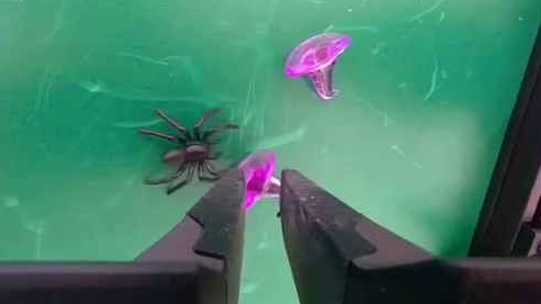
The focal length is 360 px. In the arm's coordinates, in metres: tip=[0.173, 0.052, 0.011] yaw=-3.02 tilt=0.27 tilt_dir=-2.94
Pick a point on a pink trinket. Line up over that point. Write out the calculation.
Pink trinket: pixel (259, 168)
Spot straight below the gripper: (250, 163)
Gap right in the picture: about 0.003 m
Gap up in the picture: about -0.001 m
Picture right, in the arm's axes = (cos(yaw), sin(yaw)) = (cos(-3.02), sin(-3.02)) = (-0.993, -0.121)
Picture up, in the arm's axes = (-sin(yaw), cos(yaw)) = (0.121, -0.993)
Move = gap right * picture right + gap up * picture up = 0.003 * (-0.993, -0.121) + (-0.001) * (0.121, -0.993) = (-0.003, 0.001) m
New position = tip + move = (0.173, 0.052) + (-0.003, 0.001) = (0.170, 0.053) m
Distance to move = sqrt((-0.003)^2 + 0.001^2) = 0.003 m
Lined up before moving (within 0.02 m)? 0.003 < 0.02, so yes
